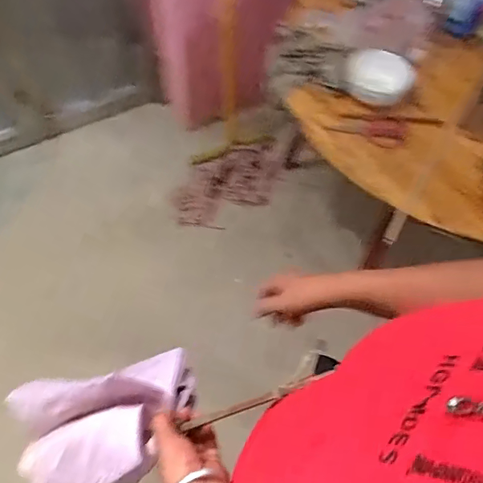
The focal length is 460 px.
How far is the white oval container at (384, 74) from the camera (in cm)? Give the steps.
Opposite edges: (343, 77), (415, 77)
Physical size ≈ 18.5 cm
Size in pixels = 415 - 343 = 72 px
Depth = focal length × physical size / size in pixels = 460 × 18.5 / 72 = 118.2 cm
